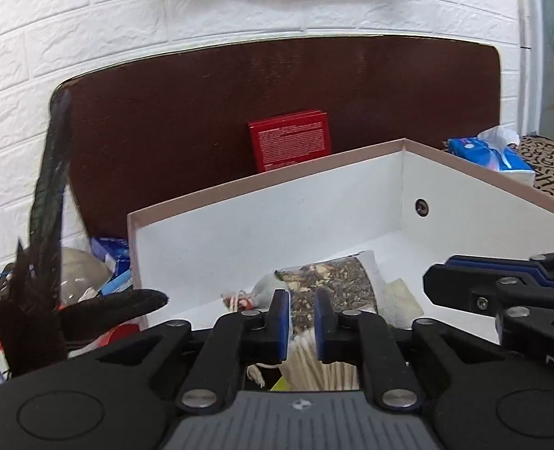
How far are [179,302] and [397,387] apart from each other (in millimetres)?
255

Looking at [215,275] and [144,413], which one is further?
[215,275]

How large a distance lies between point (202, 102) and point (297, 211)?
18.1 cm

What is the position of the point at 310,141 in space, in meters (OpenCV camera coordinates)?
(0.041, -0.101, 0.407)

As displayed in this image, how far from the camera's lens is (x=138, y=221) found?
0.251 meters

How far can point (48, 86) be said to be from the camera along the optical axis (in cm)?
30.9

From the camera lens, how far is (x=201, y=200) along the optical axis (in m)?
0.267

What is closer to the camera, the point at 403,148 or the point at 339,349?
the point at 339,349

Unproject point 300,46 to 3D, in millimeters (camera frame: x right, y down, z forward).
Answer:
(27, -227, 395)

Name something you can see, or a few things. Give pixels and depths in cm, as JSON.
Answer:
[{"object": "red carton", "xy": [291, 142], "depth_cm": 40.3}]

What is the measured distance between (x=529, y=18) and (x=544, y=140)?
335mm

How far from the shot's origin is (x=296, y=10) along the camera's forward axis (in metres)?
0.395

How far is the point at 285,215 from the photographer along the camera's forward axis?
0.304 meters

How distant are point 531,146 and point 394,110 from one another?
0.366 m

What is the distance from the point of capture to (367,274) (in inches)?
9.62

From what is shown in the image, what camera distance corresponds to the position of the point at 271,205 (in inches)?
11.59

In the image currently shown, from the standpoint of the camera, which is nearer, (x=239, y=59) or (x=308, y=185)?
(x=308, y=185)

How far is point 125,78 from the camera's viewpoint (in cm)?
33.3
